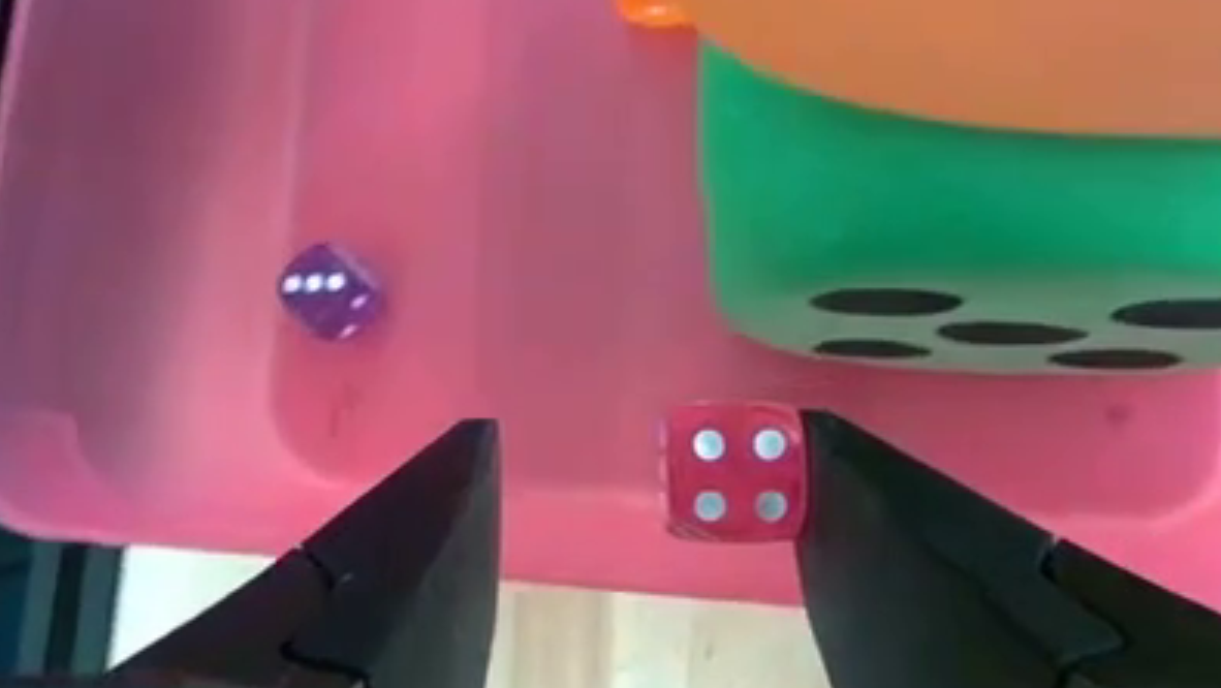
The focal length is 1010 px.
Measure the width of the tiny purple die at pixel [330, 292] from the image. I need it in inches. 0.7
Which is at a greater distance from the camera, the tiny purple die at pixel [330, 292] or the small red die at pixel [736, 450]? tiny purple die
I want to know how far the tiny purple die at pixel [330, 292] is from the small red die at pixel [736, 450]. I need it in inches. 4.1
